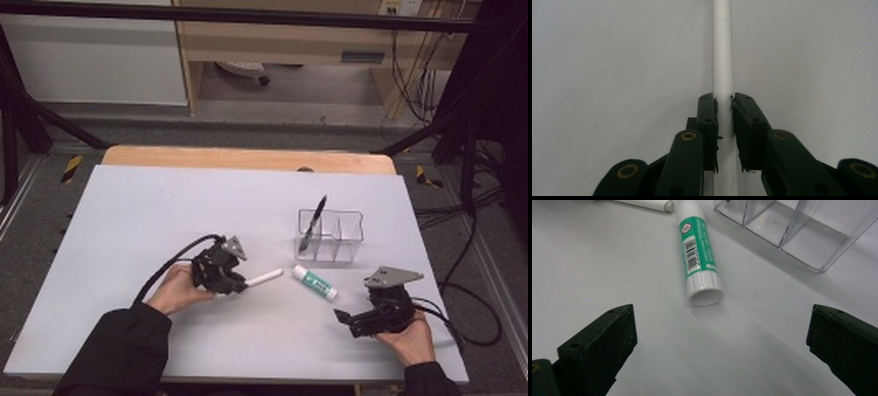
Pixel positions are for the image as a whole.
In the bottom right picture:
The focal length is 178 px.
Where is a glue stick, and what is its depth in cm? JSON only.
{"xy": [699, 261], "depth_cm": 12.6}
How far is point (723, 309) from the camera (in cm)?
13.5
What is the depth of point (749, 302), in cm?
13.7
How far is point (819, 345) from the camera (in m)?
0.079
